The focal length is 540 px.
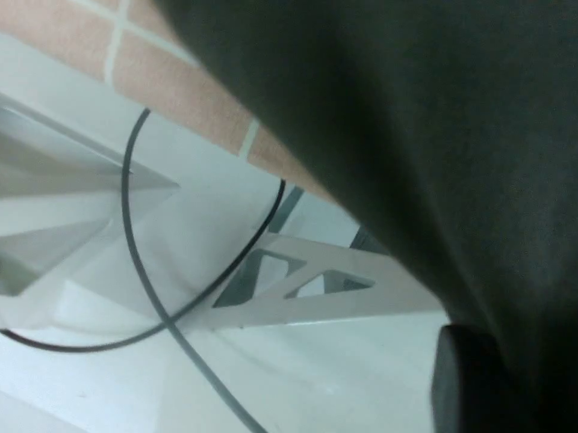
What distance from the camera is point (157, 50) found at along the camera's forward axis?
168 millimetres

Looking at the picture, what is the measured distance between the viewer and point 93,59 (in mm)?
174

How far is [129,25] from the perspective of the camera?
0.546 ft

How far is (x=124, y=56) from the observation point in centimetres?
17.1

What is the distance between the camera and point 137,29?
0.166 meters

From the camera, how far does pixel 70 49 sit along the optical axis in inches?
6.83

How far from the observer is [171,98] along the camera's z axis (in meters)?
0.174

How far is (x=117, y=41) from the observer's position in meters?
0.169

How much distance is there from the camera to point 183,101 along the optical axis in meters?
0.173
